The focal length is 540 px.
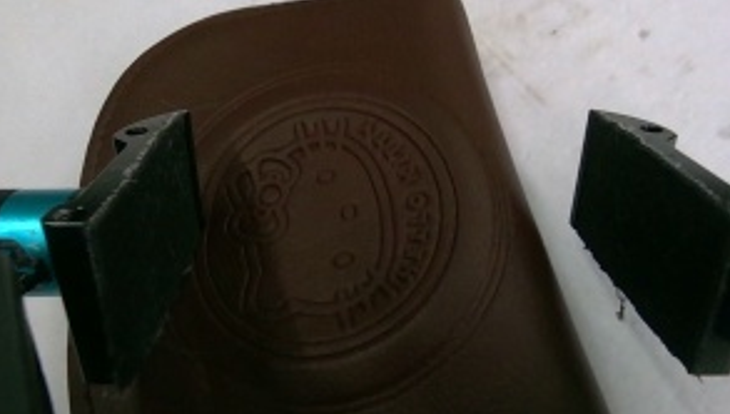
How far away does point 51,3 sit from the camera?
0.167 metres

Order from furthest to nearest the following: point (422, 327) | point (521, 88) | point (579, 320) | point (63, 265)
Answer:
point (521, 88), point (579, 320), point (422, 327), point (63, 265)

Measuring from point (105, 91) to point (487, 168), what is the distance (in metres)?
0.113

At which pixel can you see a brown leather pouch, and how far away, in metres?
(352, 240), 0.090 metres

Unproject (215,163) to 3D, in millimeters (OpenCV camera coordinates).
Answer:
(-27, -8, 98)

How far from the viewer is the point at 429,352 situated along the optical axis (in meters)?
0.082

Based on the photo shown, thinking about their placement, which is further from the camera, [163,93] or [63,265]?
[163,93]

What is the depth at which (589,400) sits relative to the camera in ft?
0.311

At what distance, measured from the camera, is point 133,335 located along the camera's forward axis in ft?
0.232

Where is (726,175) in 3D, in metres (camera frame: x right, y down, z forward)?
(0.077, -0.007, 0.118)

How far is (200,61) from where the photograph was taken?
4.62 inches

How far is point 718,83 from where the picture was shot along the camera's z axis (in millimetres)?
128

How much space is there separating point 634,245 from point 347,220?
43 millimetres

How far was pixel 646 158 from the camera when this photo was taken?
7.7 centimetres

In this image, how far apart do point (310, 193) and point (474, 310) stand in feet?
0.108

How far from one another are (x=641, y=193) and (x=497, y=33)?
7.7 centimetres

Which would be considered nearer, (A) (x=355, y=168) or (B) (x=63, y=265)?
(B) (x=63, y=265)

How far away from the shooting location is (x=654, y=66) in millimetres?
132
